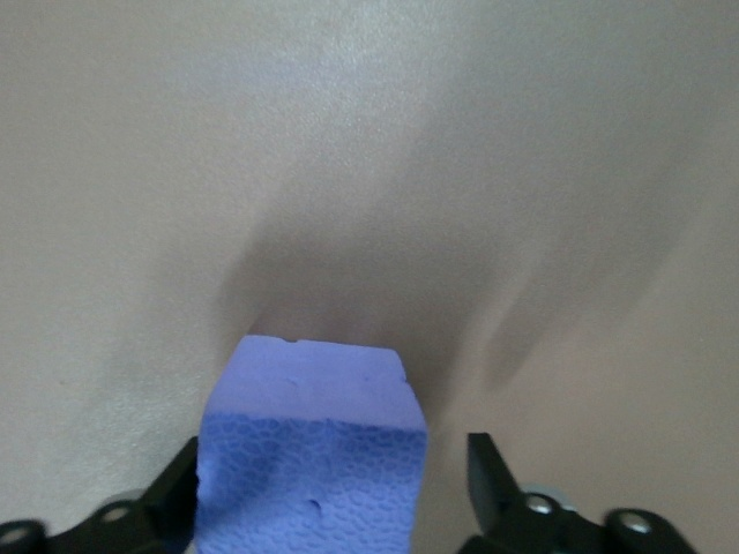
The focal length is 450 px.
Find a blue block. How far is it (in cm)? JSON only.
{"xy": [312, 450], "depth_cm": 11.1}
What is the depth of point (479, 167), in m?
0.16
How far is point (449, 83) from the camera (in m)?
0.15
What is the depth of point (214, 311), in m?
0.16
